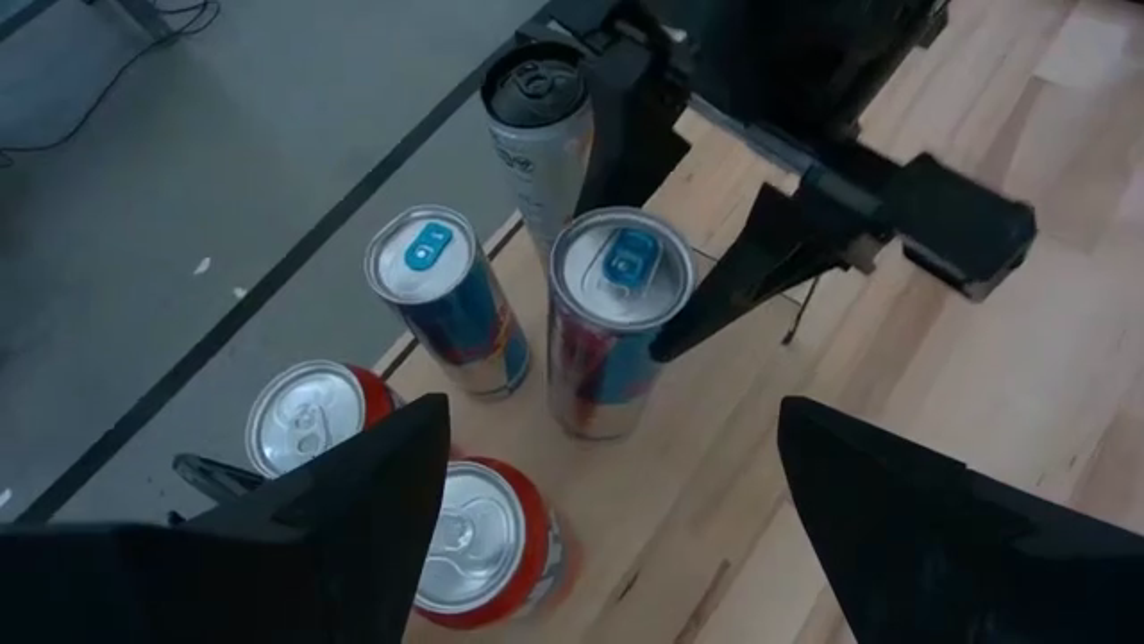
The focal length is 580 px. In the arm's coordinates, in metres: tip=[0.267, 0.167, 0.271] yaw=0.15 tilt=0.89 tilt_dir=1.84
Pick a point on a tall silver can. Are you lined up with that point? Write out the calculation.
Tall silver can: pixel (537, 126)
Where the gripper would land if it went straight down: (662, 594)
Gap right in the image ≈ -0.039 m
Gap up in the image ≈ 0.171 m
Image right, in the arm's axes = (cos(yaw), sin(yaw)) = (cos(0.15), sin(0.15)) = (0.989, 0.149)
Image up, in the arm's axes = (-sin(yaw), cos(yaw)) = (-0.149, 0.989)
Move = gap right × image right + gap up × image up = -0.039 × (0.989, 0.149) + 0.171 × (-0.149, 0.989) = (-0.064, 0.163) m
Target = tip + move = (0.267, 0.167) + (-0.064, 0.163) = (0.203, 0.330) m
Length of the move = √((-0.064)² + 0.163²) = 0.175 m
Lined up (within 0.02 m)? 0.175 ≥ 0.02, so no
